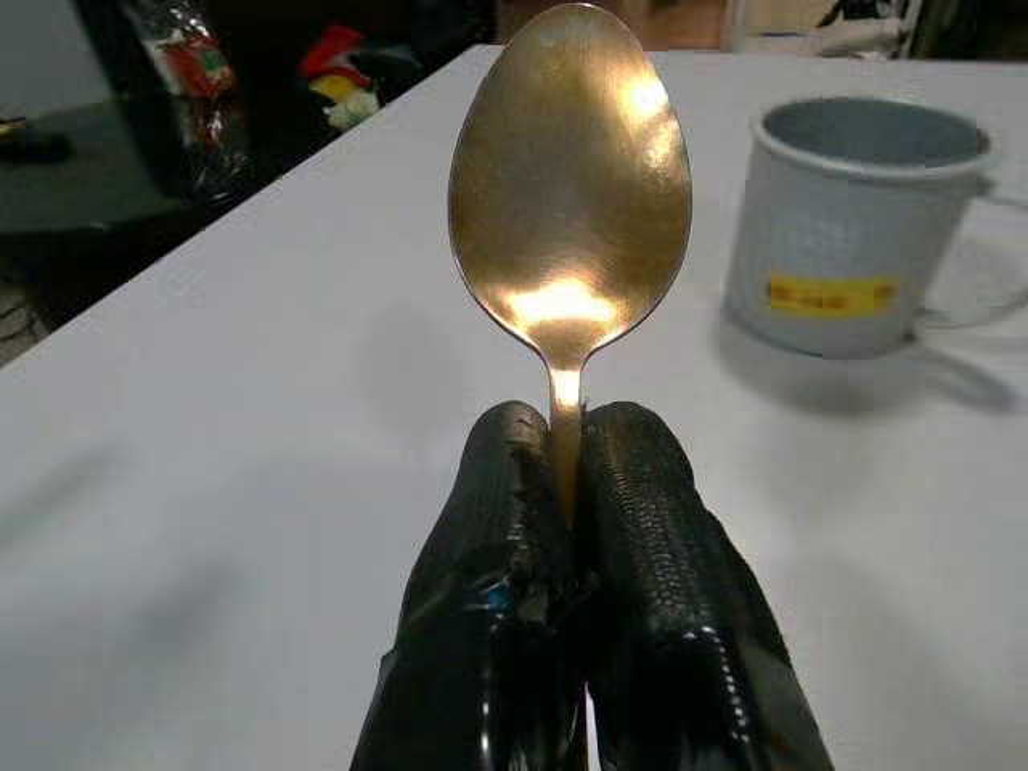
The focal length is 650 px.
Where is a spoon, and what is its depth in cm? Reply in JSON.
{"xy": [569, 175], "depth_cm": 11.7}
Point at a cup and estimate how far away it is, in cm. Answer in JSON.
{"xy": [861, 183], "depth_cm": 20.4}
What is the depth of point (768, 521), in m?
0.197
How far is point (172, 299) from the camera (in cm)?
31.5
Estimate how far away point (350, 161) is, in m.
0.431
